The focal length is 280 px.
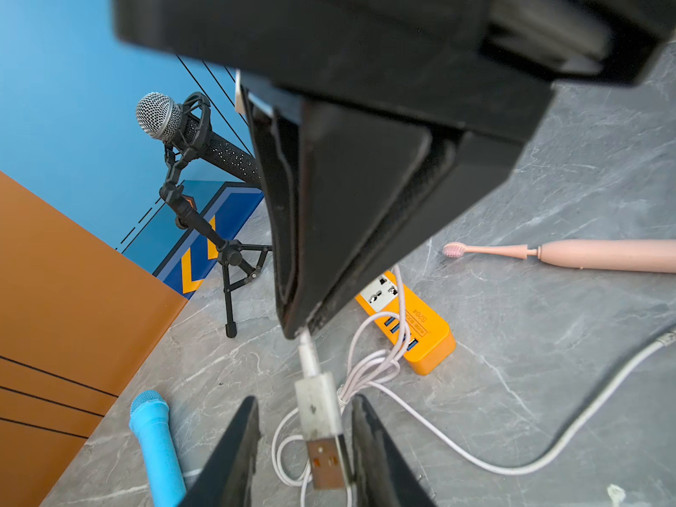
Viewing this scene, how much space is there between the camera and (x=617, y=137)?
34.0 cm

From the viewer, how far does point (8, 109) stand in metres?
0.334

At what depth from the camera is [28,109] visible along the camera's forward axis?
0.349 m

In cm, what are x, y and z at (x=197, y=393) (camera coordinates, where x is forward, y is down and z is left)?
(39.3, 18.9, 20.5)

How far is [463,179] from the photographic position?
5.6 cm

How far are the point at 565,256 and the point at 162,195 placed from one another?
17.02 inches

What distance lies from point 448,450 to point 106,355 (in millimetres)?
550

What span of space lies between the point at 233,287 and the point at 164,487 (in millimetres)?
235

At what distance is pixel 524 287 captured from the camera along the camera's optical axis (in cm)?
29.2

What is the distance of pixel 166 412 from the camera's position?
14.84 inches

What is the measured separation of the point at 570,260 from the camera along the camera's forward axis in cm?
27.6

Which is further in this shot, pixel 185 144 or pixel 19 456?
pixel 19 456

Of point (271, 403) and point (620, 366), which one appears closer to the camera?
point (620, 366)

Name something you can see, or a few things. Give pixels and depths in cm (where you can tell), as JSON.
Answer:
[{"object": "USB plug", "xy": [318, 422], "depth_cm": 8.9}, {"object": "white cable", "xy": [308, 351]}]

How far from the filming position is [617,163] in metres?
0.324

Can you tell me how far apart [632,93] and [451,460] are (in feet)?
1.396

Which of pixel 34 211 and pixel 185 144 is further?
pixel 34 211

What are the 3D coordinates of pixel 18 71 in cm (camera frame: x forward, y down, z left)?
(33.7, -23.6, 44.0)
